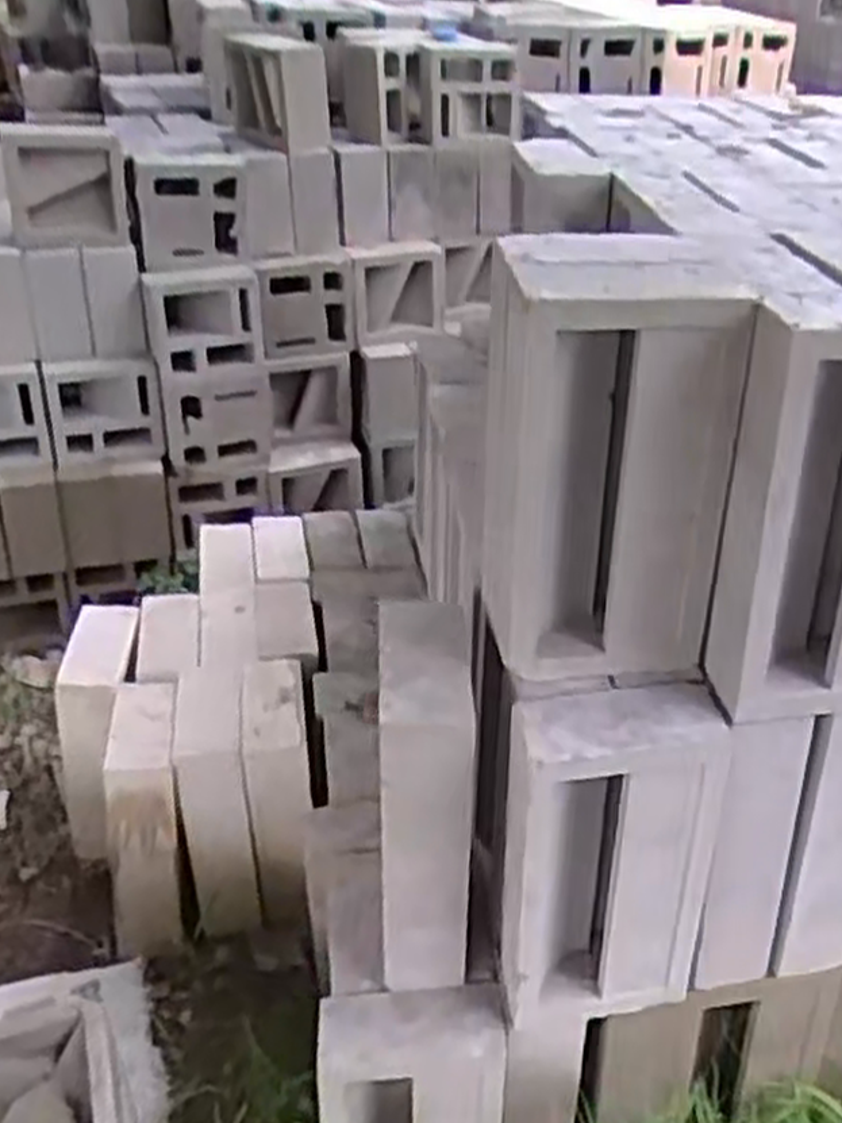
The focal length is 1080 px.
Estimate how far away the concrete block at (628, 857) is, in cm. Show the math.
Edges: (624, 687), (604, 1014)
Actual size ≈ 34.8 cm
Size in pixels = sqrt((624 - 604)^2 + (1014 - 687)^2) = 328 px
Depth = focal length * actual size / size in pixels = 1080 * 34.8 / 328 = 114.6 cm
